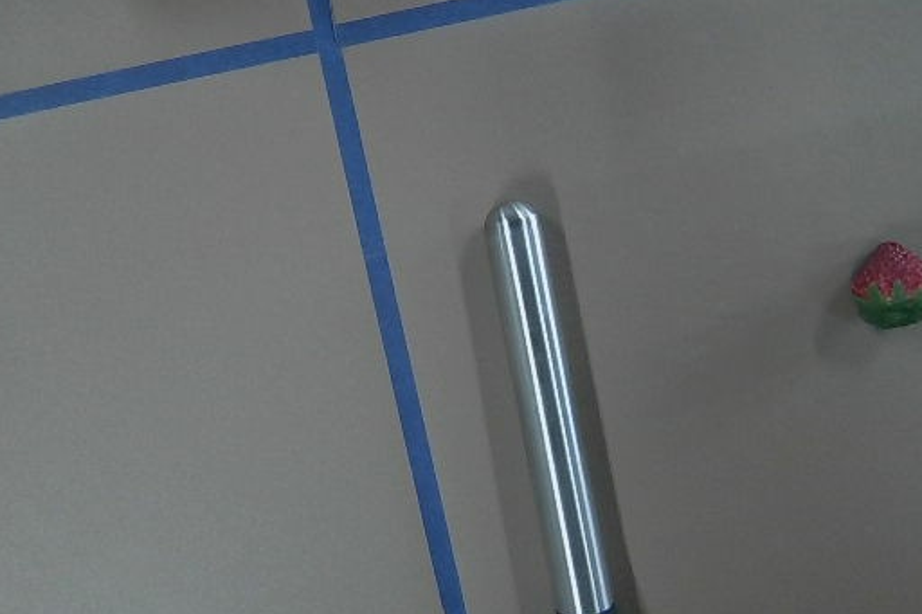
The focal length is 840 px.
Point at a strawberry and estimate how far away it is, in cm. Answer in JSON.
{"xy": [892, 288], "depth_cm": 34.3}
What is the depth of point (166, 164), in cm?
35.2
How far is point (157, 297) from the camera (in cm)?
35.4
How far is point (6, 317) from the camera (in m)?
0.35
